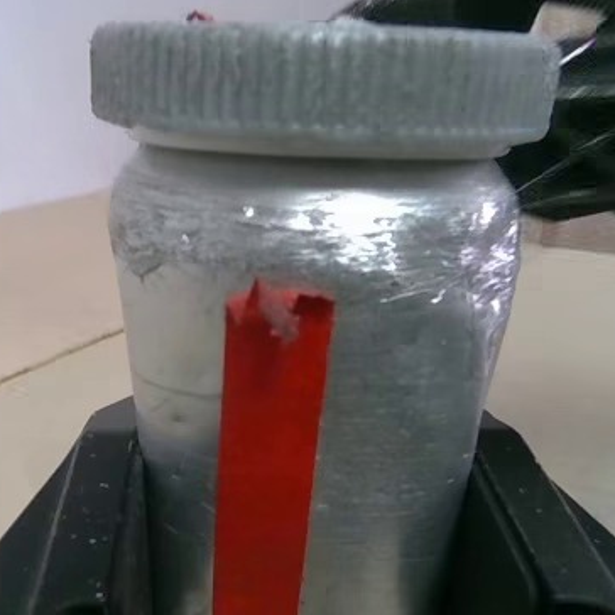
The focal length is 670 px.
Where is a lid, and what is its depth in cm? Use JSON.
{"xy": [325, 87], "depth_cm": 5.5}
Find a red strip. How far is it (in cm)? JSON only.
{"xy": [266, 524], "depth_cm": 6.2}
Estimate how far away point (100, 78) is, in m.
0.063
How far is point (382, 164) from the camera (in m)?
0.058
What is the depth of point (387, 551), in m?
0.068
